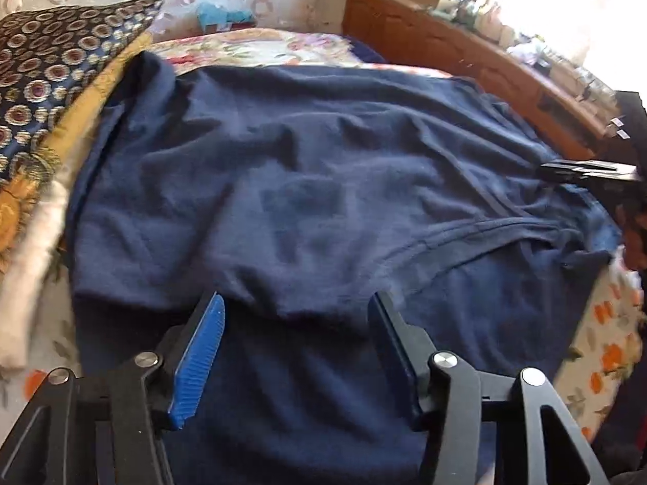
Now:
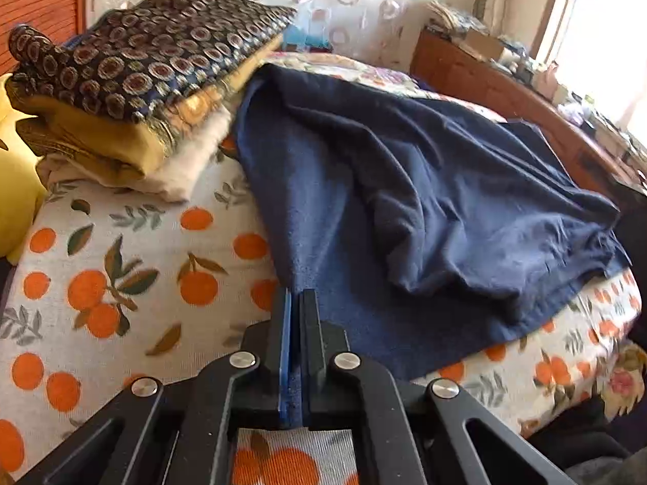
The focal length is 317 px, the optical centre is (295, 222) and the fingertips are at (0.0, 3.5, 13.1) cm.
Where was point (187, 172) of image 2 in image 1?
[10, 328]
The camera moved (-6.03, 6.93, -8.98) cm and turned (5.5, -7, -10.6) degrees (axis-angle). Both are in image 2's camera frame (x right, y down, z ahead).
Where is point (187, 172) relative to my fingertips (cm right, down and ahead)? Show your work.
Same point in image 1: (10, 328)
Lens distortion: too large to triangulate
Depth by eye ≈ 20.2 cm
Right of the camera ≈ -7.3 cm
Down from the camera ≈ -3.4 cm
Offset = (right, down, depth) - fingertips = (-7.3, -3.4, 20.2) - (0.0, 3.5, 13.1) = (-7.3, -6.9, 7.1) cm
Between the fingers? no
